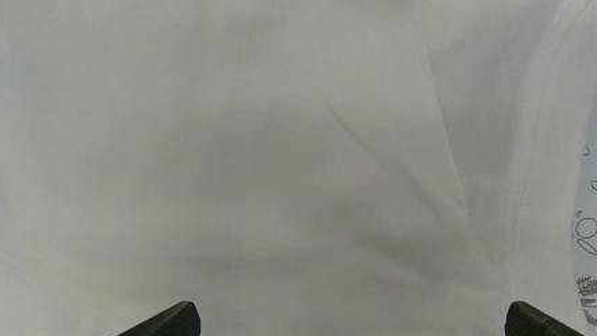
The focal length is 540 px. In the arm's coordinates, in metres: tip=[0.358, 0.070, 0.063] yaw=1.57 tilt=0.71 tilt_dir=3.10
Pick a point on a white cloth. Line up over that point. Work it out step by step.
White cloth: at (305, 122)
Where the gripper would land: (348, 275)
Offset right in the picture ≈ -0.014 m
Offset up in the picture ≈ 0.055 m
Picture right, in the arm's axes = (cos(yaw), sin(yaw)) = (cos(1.57), sin(1.57)) = (0.001, 1.000)
Picture up, in the arm's axes = (-sin(yaw), cos(yaw)) = (-1.000, 0.001)
Move = offset right × picture right + offset up × picture up = -0.014 × (0.001, 1.000) + 0.055 × (-1.000, 0.001) = (-0.055, -0.014) m
Target = tip + move = (0.358, 0.070) + (-0.055, -0.014) = (0.303, 0.056) m
Distance to move = √((-0.055)² + (-0.014)²) = 0.057 m
Lined up already (within 0.02 m)? 0.057 ≥ 0.02, so no
